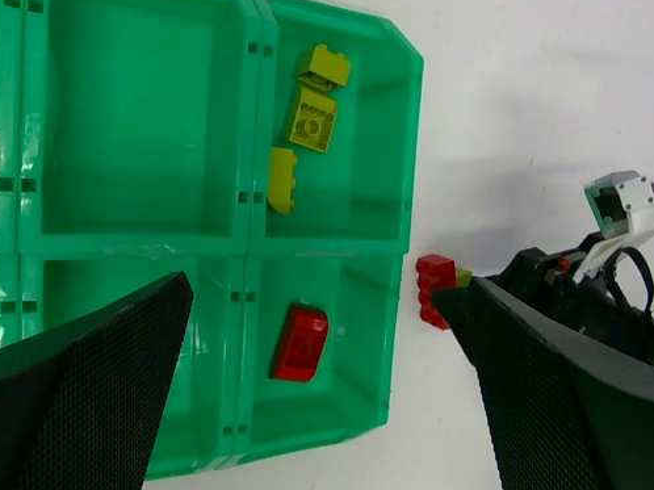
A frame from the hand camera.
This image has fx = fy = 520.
Prompt: Need depth of the yellow-green lego at <323, 70> from the camera. Answer in a sentence.
Response: The yellow-green lego at <323, 70> sits 37.5cm from the camera.

Prompt: Guess the length of the red lego at <297, 359>. Answer in a sentence.
Response: From one end to the other, the red lego at <297, 359> is roughly 6.1cm.

Prompt: What would you say the width of the yellow-green lego at <323, 70> is? Answer in a sentence.
Response: In reality, the yellow-green lego at <323, 70> is 3.9cm wide.

Prompt: Could you tell me the width of the red lego at <297, 359>? Answer in a sentence.
Response: The red lego at <297, 359> has a width of 3.6cm.

